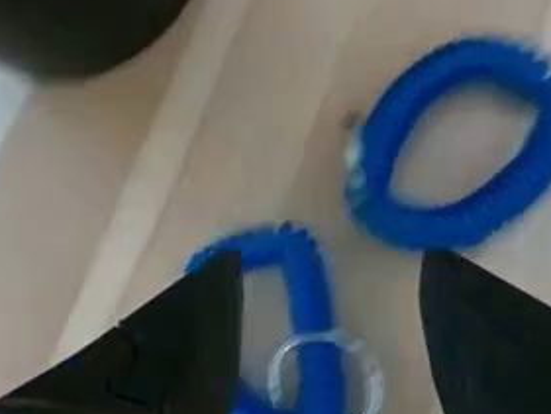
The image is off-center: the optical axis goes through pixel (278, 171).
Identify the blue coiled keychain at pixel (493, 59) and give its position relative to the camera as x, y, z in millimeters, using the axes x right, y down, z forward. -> (51, -26, 150)
